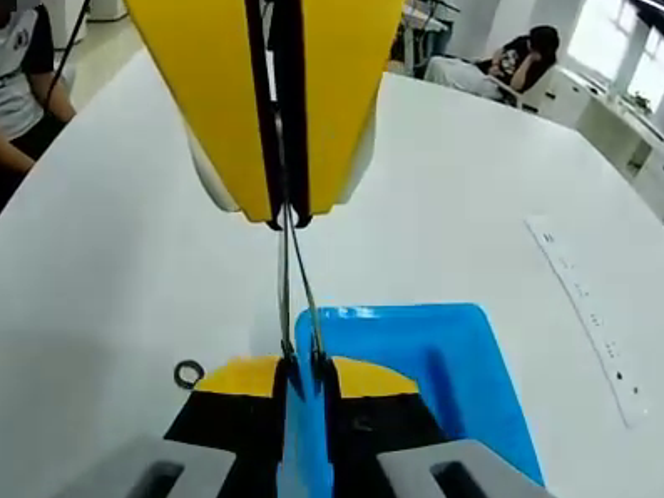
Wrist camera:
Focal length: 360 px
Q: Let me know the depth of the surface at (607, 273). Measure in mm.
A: 378 mm.
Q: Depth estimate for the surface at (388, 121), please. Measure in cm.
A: 50.2 cm.
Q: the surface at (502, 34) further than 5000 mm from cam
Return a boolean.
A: False
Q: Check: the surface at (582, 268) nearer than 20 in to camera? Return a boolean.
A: True
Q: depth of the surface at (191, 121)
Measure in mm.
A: 49 mm.
